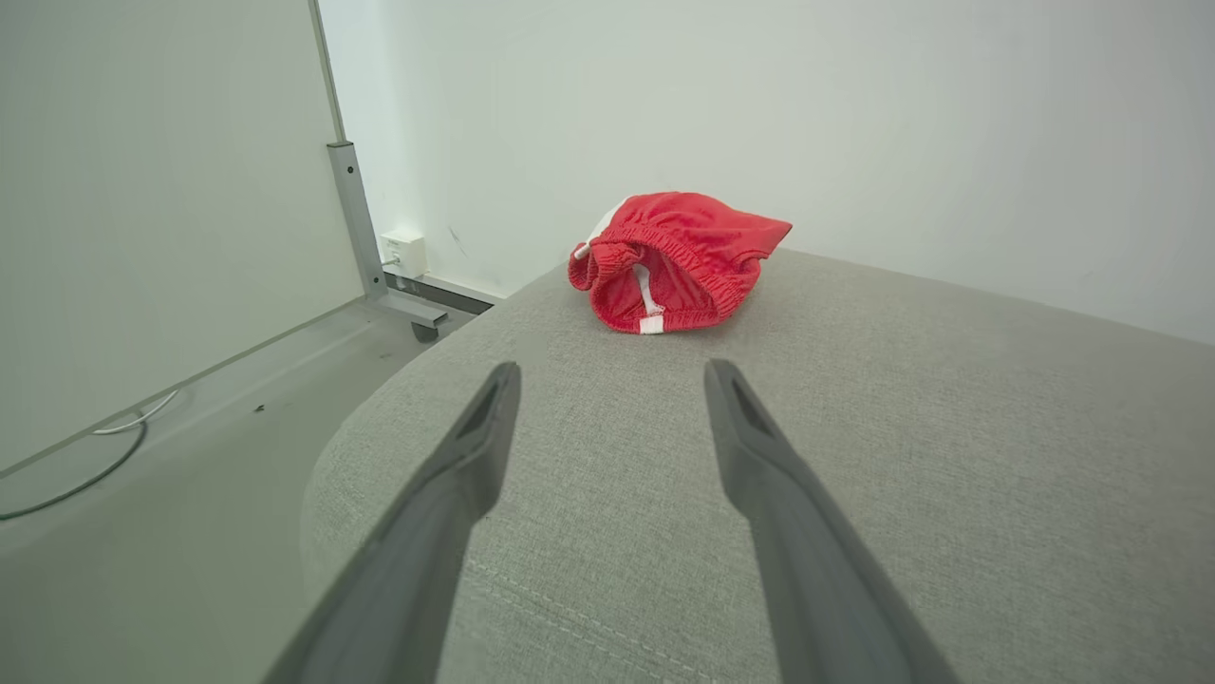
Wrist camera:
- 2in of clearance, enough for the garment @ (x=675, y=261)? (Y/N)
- N
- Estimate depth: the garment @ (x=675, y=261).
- 31.8cm
